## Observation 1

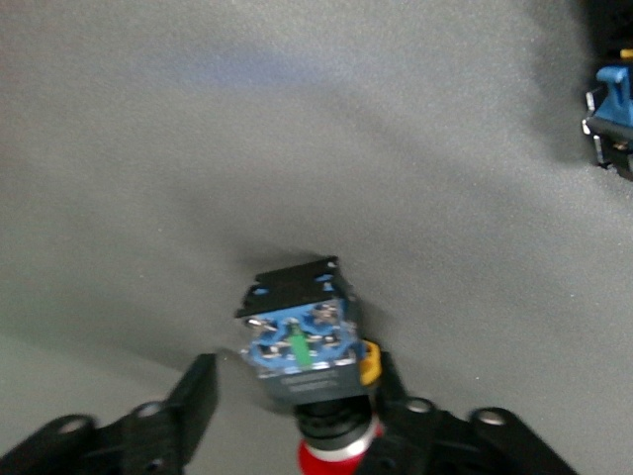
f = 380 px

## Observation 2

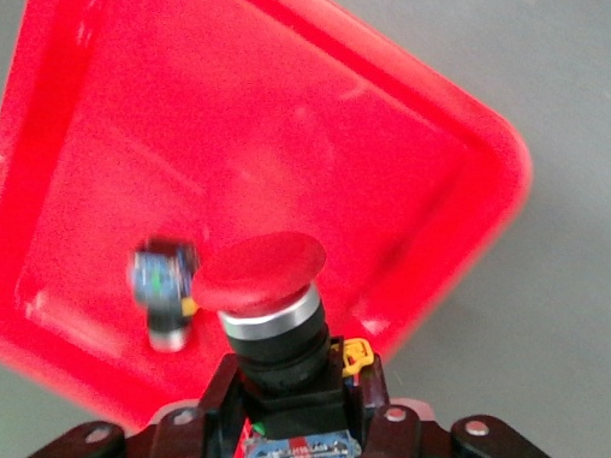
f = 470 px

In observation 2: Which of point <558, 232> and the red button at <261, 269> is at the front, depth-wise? the red button at <261, 269>
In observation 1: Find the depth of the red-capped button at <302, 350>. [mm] 112 mm
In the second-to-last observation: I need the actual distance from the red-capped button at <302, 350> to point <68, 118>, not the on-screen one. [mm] 108 mm
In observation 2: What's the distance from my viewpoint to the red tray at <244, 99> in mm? 263 mm
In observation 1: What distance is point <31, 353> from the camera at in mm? 168 mm
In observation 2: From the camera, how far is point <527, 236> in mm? 266 mm
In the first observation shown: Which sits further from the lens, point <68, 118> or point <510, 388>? point <510, 388>
